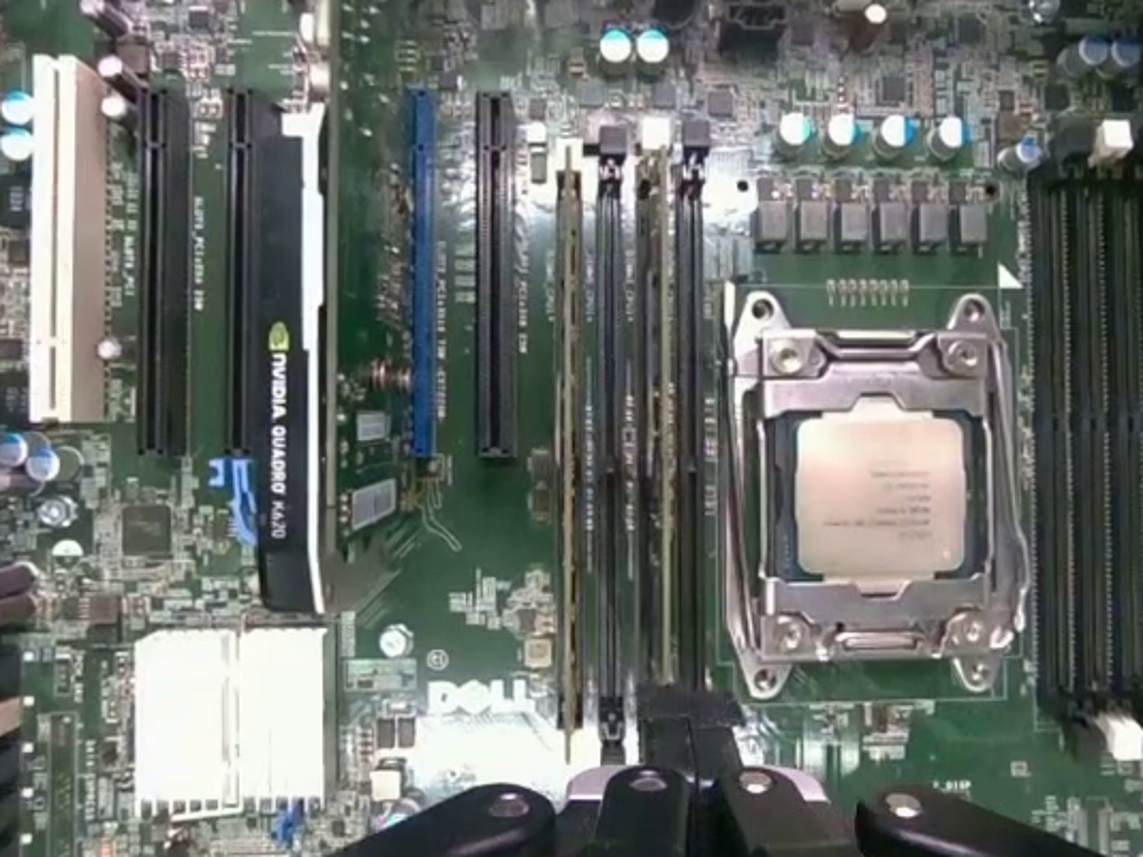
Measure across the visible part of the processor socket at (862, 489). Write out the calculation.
True size ~ 7.5 cm
Endpoints: (723, 492), (1016, 486)
Size in the image = sqrt((1016 - 723)**2 + (492 - 486)**2) = 293 px
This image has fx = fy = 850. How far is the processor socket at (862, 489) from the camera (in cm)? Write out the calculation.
Depth = focal length * true size / size in the image = 850 * 7.5 / 293 = 21.8 cm
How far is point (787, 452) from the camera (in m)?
0.213
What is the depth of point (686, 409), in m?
0.215
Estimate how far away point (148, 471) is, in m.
0.209
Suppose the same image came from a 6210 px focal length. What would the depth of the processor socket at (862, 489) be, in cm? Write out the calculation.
Depth = focal length * true size / size in the image = 6210 * 7.5 / 293 = 159.0 cm
